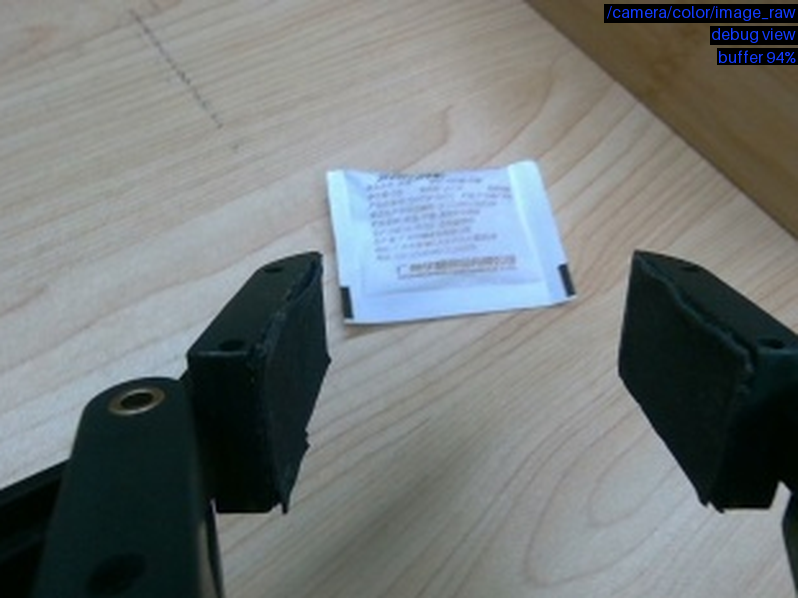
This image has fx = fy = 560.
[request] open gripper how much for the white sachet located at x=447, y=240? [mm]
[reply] approximately 67mm
